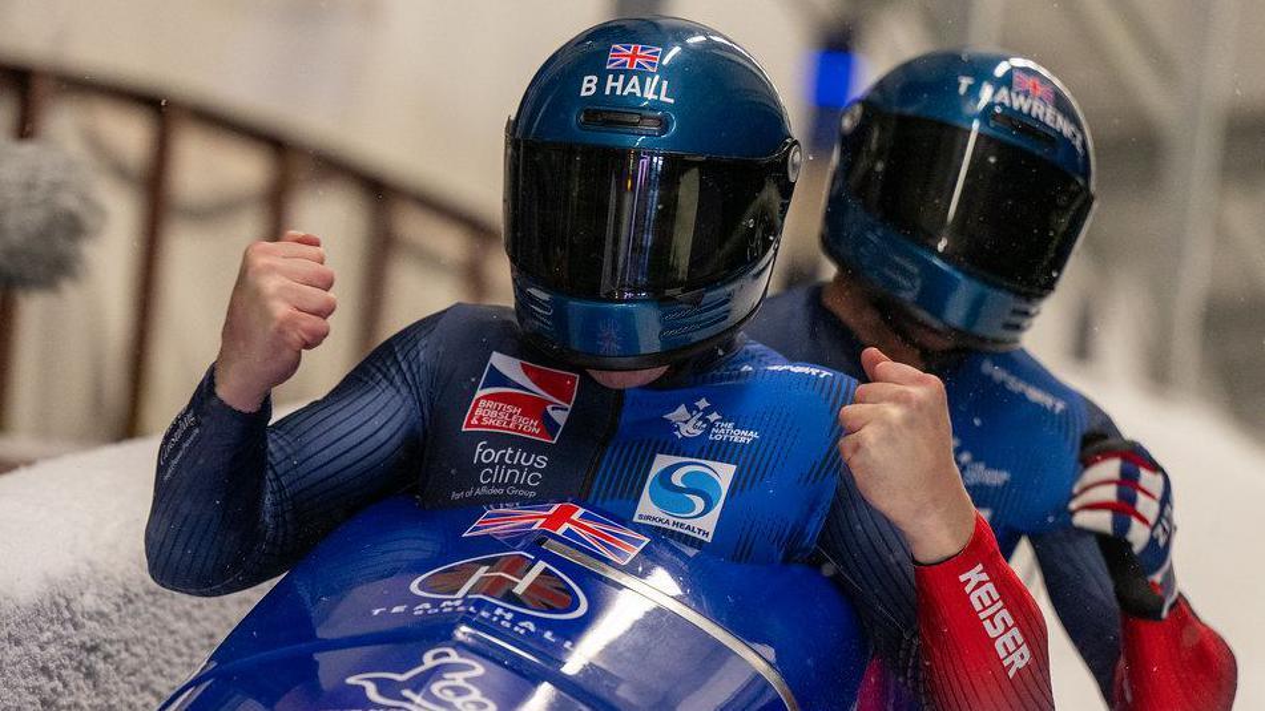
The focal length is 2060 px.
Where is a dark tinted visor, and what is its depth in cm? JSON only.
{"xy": [639, 218], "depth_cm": 170.4}
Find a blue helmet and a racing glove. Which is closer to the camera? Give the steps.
Blue helmet: pixel (644, 193), depth: about 170.5 cm
Racing glove: pixel (1129, 522), depth: about 213.2 cm
Compare the depths: 170.5 < 213.2
Closer to the camera: blue helmet
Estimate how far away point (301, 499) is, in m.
1.794
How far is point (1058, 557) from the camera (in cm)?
223.3
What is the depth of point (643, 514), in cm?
172.8
